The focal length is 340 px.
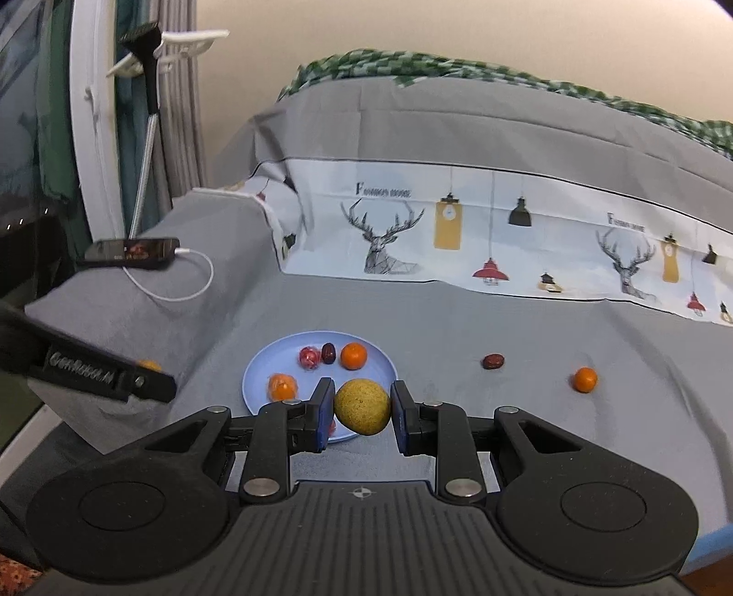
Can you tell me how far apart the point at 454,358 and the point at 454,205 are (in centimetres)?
39.6

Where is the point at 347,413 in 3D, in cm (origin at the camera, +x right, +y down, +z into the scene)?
(-0.6, 4.0, 12.6)

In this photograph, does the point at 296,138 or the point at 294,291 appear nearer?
the point at 294,291

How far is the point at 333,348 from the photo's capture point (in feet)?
1.599

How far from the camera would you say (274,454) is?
0.070 m

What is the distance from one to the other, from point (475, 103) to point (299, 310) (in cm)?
60.5

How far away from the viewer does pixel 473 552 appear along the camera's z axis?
0.041 metres

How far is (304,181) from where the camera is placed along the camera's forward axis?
2.479ft

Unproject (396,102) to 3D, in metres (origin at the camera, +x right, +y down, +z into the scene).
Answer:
(0.074, -0.480, 0.699)

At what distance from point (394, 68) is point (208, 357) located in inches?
30.31

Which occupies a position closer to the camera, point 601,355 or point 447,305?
point 601,355

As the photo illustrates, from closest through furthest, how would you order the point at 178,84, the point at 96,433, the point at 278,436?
the point at 278,436, the point at 96,433, the point at 178,84

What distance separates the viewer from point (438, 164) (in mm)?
721

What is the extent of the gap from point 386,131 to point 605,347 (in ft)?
2.133

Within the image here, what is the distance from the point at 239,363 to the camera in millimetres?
477

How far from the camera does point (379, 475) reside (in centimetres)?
33.1

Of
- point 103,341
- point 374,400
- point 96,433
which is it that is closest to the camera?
point 374,400

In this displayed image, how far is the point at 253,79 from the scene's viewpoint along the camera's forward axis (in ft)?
2.877

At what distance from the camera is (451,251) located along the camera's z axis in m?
0.741

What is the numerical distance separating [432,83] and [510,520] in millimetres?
856

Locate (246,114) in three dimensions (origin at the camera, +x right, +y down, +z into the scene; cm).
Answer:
(-38.5, -63.0, 94.7)

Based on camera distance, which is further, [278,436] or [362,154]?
[362,154]

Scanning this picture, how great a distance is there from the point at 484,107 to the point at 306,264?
0.550 m
